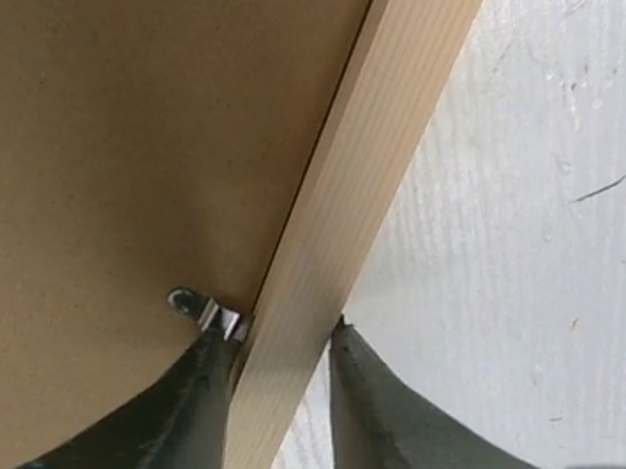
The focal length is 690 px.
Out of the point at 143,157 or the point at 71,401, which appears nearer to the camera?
the point at 143,157

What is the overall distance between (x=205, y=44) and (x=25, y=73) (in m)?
0.03

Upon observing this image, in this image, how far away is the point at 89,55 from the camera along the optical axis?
0.413 feet

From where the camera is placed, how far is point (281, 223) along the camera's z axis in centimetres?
14.5

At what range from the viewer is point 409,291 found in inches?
6.34

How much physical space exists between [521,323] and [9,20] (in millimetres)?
129

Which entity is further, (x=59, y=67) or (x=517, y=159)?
(x=517, y=159)

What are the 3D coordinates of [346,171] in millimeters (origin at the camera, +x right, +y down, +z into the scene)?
(6, -12, 137)

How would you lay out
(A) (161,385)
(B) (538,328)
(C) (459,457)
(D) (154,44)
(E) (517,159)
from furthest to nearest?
(B) (538,328), (E) (517,159), (D) (154,44), (A) (161,385), (C) (459,457)

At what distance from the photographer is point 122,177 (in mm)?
138

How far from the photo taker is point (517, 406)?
0.18 metres

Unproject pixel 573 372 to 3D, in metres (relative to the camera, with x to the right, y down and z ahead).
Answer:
(0.066, 0.035, 0.176)

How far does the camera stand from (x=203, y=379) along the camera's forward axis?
108mm

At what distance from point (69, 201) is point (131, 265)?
0.02 meters

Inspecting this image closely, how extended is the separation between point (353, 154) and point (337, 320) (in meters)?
0.04

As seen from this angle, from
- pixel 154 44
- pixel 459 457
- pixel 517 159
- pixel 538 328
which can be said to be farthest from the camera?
pixel 538 328

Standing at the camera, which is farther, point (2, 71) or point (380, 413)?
point (2, 71)

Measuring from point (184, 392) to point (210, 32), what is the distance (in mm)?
65

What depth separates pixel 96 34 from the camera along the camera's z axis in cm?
12.4

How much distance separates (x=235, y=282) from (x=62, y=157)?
0.04m

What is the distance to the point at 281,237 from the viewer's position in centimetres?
14.7

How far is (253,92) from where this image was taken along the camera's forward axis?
132 millimetres

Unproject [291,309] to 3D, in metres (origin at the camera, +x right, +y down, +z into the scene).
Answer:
(-0.005, 0.016, 0.150)
